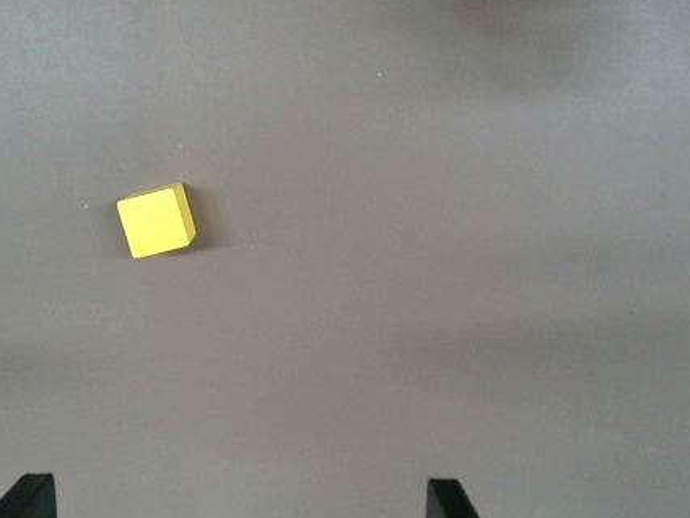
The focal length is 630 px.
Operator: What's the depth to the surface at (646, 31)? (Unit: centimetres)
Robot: 54.8
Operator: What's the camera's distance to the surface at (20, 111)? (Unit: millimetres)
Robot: 525
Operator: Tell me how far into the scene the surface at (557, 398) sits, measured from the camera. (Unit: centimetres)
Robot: 61.9
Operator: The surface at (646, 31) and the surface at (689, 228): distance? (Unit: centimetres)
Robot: 17.7
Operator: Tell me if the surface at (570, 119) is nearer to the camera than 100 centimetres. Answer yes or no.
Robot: yes
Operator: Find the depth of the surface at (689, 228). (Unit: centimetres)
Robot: 58.9
